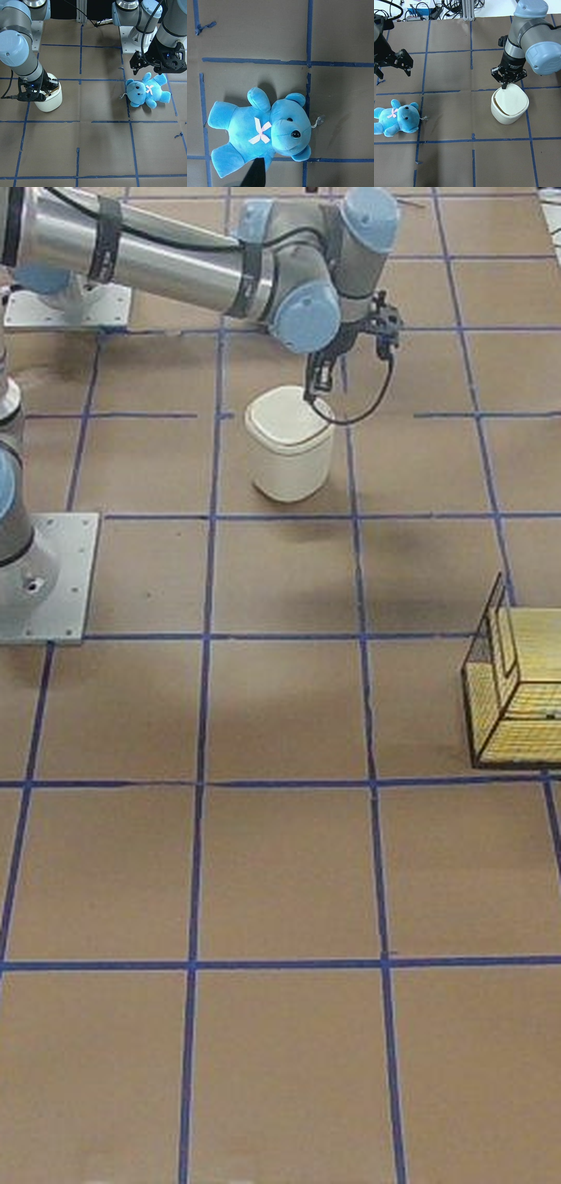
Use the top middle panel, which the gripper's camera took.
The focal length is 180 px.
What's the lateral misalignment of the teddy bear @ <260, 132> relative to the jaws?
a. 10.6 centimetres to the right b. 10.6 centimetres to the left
b
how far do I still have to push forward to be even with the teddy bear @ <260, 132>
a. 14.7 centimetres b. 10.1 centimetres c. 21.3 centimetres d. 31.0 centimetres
c
